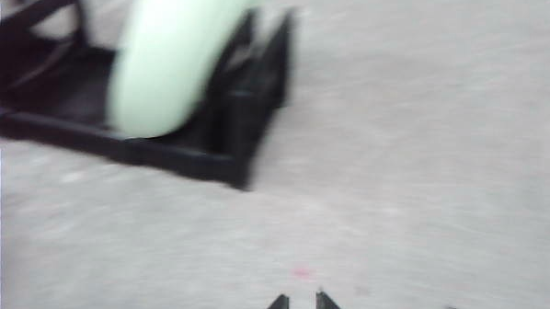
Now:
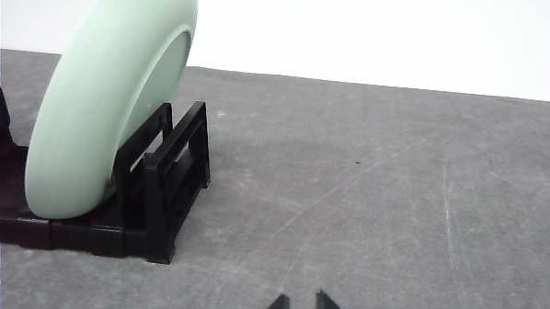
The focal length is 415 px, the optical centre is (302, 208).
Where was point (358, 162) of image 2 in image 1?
[455, 85]
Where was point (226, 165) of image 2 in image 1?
[308, 80]
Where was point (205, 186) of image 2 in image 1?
[285, 105]
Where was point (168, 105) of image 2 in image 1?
[250, 10]
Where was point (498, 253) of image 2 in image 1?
out of view
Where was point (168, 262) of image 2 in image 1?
[248, 190]
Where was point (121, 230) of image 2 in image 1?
[203, 153]
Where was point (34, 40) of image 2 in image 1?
out of view
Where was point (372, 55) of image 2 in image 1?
out of view
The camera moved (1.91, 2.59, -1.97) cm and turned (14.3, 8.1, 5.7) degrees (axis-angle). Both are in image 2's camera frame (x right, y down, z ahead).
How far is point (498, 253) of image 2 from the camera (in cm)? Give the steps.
Match in image 1: out of view, so can't triangulate
Depth ~ 33.9 cm
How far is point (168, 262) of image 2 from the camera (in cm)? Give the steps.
Match in image 1: (248, 190)
Lens distortion: small
With the camera's turn undone = (248, 190) rotated by (-14.3, -8.1, -5.7) degrees = (188, 305)
Shift in y = 305 - 262 = 43 px
Pixels from centre = 305 - 208 = 97 px
Depth = (focal length * move down - pixels from centre * move ahead) / shift = (415 * 2.59 - 97 * (-1.97)) / 43 = (1074.85 - (-191.09)) / 43 = 1265.94 / 43 = 29.4 cm
